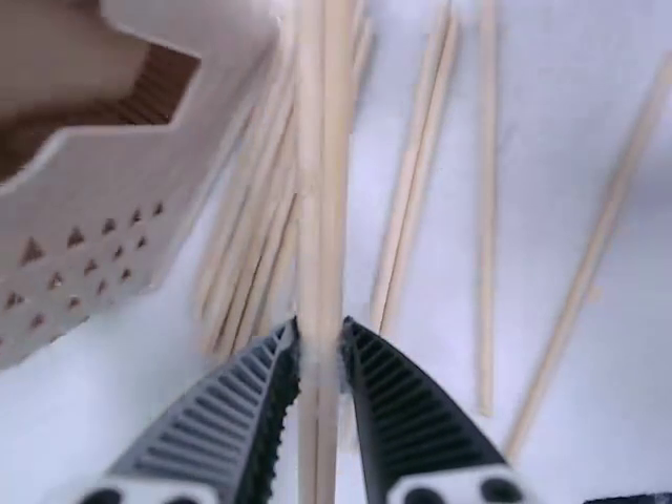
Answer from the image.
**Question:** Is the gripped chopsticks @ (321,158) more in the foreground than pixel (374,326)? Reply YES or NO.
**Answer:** YES

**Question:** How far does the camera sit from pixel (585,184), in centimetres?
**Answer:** 18.0 centimetres

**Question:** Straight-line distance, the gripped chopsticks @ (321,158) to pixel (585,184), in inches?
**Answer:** 4.8 inches

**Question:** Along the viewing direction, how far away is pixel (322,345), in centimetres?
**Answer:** 12.1 centimetres

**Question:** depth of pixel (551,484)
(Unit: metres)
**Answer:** 0.213 metres

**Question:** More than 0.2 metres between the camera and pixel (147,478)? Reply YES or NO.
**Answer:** NO

